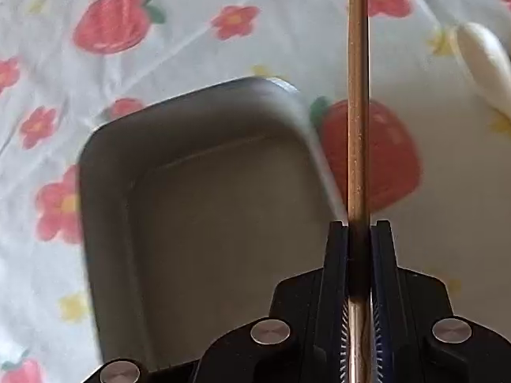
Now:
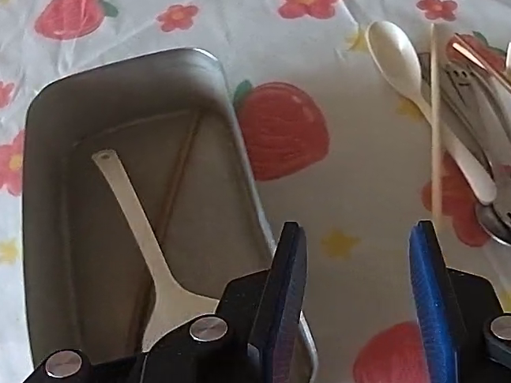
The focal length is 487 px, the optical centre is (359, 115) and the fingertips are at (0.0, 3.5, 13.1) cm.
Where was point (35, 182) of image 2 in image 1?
[95, 228]
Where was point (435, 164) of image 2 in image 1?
out of view
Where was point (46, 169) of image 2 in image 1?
[105, 214]
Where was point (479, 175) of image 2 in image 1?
out of view
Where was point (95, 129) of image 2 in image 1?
[155, 164]
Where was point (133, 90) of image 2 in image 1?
[197, 122]
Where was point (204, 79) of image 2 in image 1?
[276, 107]
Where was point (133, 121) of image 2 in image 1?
[197, 152]
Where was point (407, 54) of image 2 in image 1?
[498, 60]
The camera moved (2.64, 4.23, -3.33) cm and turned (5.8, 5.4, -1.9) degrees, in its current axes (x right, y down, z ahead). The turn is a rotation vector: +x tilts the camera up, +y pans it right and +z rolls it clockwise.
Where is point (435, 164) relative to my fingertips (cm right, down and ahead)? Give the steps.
Match in image 1: out of view, so can't triangulate
Estimated depth: about 29.4 cm
Right of the camera = (x - centre x) * depth / focal length = (435 - 359) * 29.4 / 487 = 4.6 cm
Down from the camera = (y - centre y) * depth / focal length = (164 - 115) * 29.4 / 487 = 3.0 cm
Offset = (right, down, depth) - fingertips = (4.6, 3.0, 29.4) - (0.0, 3.5, 13.1) = (4.6, -0.5, 16.3) cm
Between the fingers? no
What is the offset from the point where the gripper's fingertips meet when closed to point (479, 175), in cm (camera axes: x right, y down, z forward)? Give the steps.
Match in image 1: out of view, so can't triangulate
Estimated depth: about 28.5 cm
Right of the camera: about 7.2 cm
Down from the camera: about 3.6 cm
Offset = (right, down, depth) - fingertips = (7.2, 3.6, 28.5) - (0.0, 3.5, 13.1) = (7.2, 0.1, 15.4) cm
Between the fingers? no
